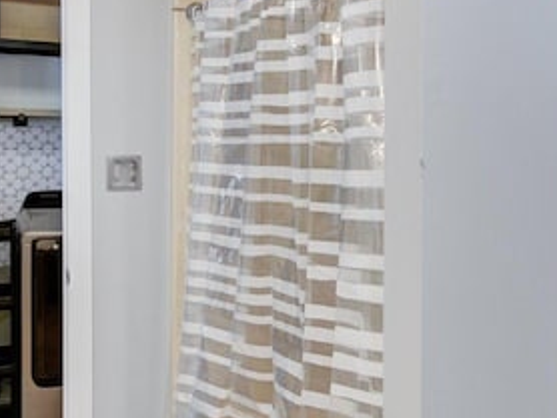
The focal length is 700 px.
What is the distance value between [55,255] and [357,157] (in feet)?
8.04

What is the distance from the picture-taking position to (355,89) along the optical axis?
4.49ft

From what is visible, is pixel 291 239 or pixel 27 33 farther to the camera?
pixel 27 33

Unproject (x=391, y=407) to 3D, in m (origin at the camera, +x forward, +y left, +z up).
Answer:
(1.12, -0.18, -0.31)

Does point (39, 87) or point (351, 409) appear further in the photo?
point (39, 87)

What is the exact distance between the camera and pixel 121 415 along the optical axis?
258cm

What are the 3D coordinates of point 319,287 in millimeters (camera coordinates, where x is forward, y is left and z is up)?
(1551, -93, -170)

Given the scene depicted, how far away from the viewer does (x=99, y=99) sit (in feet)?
8.13

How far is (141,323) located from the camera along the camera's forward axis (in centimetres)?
259

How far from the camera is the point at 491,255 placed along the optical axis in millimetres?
1068

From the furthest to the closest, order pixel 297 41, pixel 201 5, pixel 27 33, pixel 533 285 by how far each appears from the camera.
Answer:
pixel 27 33
pixel 201 5
pixel 297 41
pixel 533 285

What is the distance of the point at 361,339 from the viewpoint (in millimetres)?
1343

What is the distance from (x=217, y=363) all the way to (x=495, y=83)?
1318 mm

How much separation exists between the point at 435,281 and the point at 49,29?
3.39 m

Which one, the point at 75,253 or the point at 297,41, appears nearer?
the point at 297,41

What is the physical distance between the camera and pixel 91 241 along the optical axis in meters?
2.49

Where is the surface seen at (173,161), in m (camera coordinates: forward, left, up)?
(2.57, 0.38, 0.18)

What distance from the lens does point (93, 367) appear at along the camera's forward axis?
2.53m

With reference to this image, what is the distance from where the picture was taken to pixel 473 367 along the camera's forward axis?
106cm

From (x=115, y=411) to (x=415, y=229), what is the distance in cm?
184

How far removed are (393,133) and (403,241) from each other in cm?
17

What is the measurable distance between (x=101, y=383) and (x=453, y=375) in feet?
5.80

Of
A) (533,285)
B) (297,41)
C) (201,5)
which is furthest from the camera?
(201,5)
